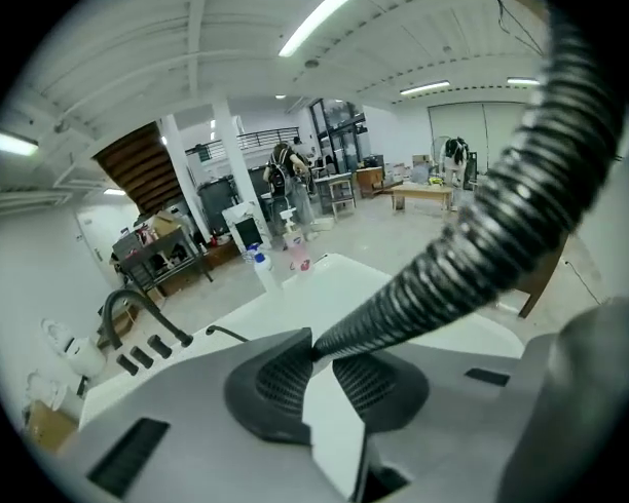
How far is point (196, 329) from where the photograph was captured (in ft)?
3.95

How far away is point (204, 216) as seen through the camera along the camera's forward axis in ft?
8.26

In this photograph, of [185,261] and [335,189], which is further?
[335,189]

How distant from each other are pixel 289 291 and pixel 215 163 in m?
8.52

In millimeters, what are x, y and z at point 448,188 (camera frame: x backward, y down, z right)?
(-1761, -945, 1956)

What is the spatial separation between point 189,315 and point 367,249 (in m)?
2.18

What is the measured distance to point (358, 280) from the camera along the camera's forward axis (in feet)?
1.70

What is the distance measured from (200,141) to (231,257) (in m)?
7.28

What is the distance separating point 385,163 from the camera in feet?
15.88

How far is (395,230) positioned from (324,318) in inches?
77.44

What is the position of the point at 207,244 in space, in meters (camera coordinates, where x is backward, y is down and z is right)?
(-2.352, -0.123, -1.827)

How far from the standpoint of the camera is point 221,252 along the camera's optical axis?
2320mm

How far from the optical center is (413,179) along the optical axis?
4211 mm

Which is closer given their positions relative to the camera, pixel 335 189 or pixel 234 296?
pixel 234 296

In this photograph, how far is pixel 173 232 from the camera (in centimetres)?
150.8

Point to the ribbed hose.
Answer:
[483, 239]

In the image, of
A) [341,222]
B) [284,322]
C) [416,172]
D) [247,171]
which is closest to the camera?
[284,322]

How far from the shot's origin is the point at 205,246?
229.1 centimetres
